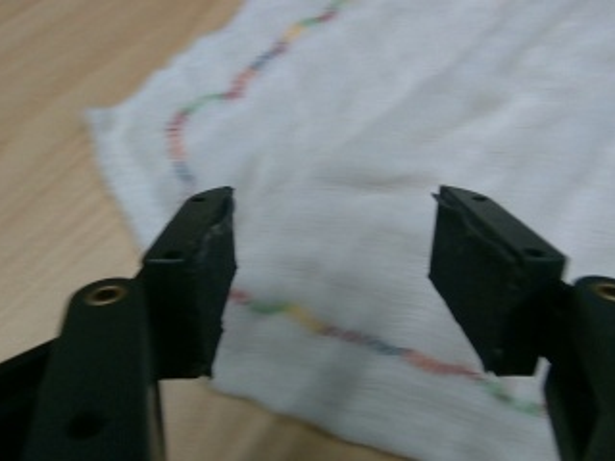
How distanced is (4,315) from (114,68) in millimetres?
103

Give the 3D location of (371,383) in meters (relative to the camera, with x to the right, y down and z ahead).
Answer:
(0.019, 0.044, 0.120)

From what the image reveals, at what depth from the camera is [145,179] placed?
149mm

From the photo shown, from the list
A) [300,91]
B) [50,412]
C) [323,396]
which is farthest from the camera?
[300,91]

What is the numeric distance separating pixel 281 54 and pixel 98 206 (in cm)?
9.4

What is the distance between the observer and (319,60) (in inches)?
6.75

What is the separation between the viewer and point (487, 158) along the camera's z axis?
151mm

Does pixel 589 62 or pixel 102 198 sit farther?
pixel 589 62

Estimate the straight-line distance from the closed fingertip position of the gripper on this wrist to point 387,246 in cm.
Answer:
3.1

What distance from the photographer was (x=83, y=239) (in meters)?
0.139

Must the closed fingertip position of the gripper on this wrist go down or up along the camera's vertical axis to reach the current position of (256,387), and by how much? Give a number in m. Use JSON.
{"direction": "down", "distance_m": 0.043}

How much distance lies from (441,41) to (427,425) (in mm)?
150

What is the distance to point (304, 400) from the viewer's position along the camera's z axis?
0.118 meters

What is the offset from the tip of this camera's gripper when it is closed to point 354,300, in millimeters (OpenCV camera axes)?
(5, 20, 19)

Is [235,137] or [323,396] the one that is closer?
[323,396]

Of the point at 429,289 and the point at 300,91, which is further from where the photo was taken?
the point at 300,91

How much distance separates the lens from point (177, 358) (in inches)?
3.06

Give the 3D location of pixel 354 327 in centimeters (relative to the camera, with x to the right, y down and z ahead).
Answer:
(1.4, 2.9, 12.7)

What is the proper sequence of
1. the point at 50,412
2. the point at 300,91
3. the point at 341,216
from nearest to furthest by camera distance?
the point at 50,412
the point at 341,216
the point at 300,91

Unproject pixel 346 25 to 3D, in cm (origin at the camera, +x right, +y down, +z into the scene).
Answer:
(1.7, -8.9, 18.0)

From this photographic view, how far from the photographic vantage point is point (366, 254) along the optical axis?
0.136 meters

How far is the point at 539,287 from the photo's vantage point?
7.1 centimetres

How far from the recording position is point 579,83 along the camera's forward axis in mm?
166

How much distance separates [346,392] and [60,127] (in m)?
0.141

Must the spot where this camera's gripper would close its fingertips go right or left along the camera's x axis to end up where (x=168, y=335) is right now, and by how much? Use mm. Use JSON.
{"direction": "left", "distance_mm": 36}

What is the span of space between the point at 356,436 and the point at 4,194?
143 millimetres
